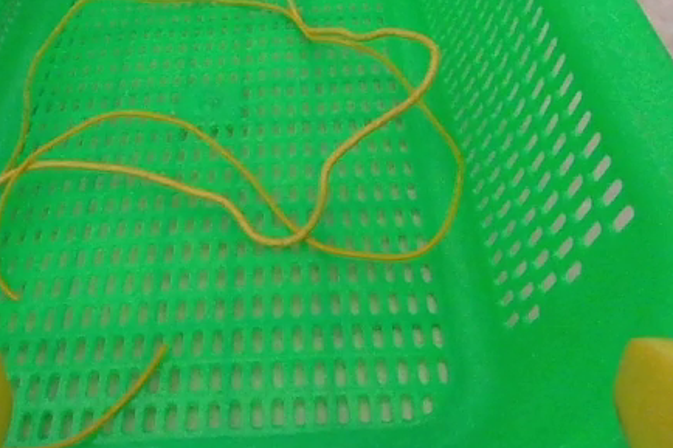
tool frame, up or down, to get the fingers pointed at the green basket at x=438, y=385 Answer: For pointing at the green basket at x=438, y=385, the required vertical shift in the gripper's own frame is down.
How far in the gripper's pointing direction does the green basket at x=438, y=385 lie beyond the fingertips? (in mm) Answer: The approach depth from the fingertips to the green basket at x=438, y=385 is about 69 millimetres.
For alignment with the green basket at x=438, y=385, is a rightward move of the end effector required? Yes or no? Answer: Yes
